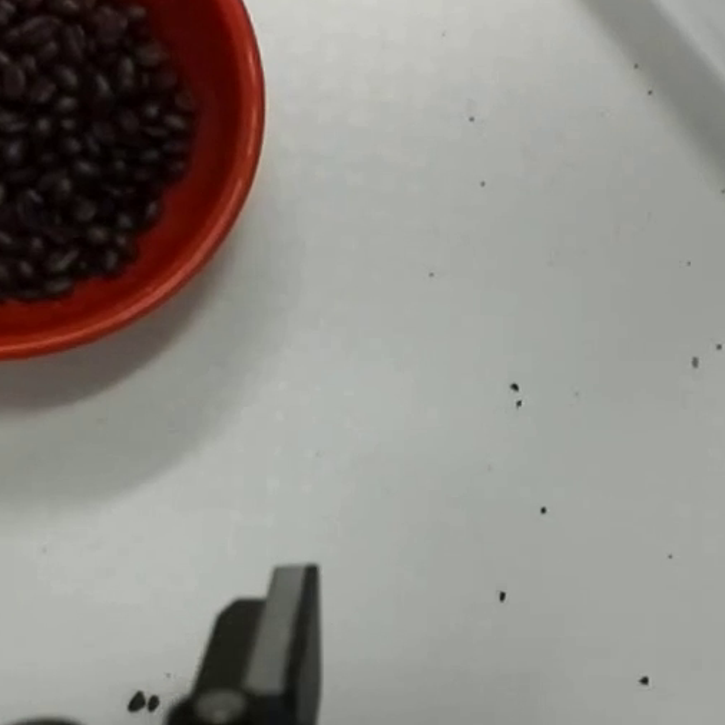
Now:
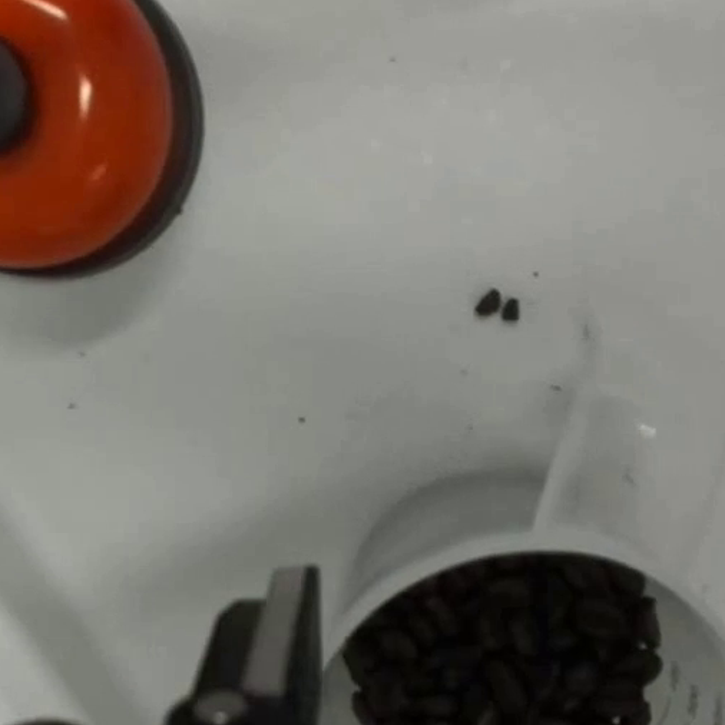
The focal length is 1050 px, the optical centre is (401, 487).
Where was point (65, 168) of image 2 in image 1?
out of view
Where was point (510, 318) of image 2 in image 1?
[152, 708]
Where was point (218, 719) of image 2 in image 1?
on the gripper
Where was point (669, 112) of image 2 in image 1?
[243, 552]
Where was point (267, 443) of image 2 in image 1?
out of view
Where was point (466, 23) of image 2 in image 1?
[95, 519]
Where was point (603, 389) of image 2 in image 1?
out of view
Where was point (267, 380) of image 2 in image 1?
out of view
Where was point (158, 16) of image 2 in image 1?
out of view
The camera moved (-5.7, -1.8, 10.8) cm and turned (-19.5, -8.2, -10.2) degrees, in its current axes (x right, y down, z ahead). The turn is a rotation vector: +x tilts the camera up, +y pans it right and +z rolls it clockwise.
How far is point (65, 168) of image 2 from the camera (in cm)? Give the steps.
Same point in image 1: out of view, so can't triangulate
Estimated depth ≈ 20.6 cm
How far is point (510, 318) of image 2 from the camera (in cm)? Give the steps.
Same point in image 1: (152, 708)
Lens distortion: small
With the camera's turn undone = (152, 708) rotated by (19.5, 8.2, 10.2) degrees = (306, 314)
Shift in x = 306 - 510 = -204 px
Pixels from centre = 306 - 401 = -95 px
Depth = (focal length * move right - pixels from centre * move ahead) / shift = (1050 * (-5.7) - (-95) * 10.8) / (-204) = (-5985 - (-1026)) / (-204) = -4959 / (-204) = 24.3 cm
